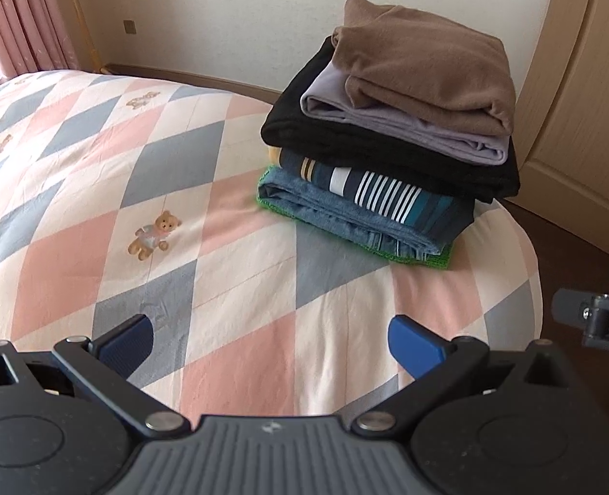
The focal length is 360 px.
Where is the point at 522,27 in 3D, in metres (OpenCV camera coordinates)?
(0.783, -0.743, 0.916)

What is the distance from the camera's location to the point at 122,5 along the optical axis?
1.485 meters

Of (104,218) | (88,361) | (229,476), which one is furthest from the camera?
(104,218)

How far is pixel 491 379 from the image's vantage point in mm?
86

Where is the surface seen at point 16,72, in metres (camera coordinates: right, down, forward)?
(-1.377, -0.840, 1.179)

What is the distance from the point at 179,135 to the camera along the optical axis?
1.878 ft

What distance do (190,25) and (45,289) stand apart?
5.296 feet

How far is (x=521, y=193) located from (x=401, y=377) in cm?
125.9

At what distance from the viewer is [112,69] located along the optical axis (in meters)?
1.862

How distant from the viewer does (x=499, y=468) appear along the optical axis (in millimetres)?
46

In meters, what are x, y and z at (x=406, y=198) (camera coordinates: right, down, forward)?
(0.115, -0.054, 0.390)

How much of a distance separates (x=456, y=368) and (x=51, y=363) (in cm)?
10.5

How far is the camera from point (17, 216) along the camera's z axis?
0.434 meters

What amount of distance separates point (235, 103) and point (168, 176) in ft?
0.767

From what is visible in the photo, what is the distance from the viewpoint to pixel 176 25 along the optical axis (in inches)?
59.29

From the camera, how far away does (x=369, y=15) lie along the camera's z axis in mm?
356

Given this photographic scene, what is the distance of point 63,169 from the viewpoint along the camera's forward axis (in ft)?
1.699

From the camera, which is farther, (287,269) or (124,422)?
(287,269)

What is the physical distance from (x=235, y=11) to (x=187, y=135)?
1162mm

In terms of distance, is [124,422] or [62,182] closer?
[124,422]

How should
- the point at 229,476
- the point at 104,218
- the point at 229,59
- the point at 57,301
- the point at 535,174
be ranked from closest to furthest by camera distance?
the point at 229,476 → the point at 57,301 → the point at 104,218 → the point at 535,174 → the point at 229,59

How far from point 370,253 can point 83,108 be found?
26.73 inches

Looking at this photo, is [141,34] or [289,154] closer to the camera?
[289,154]
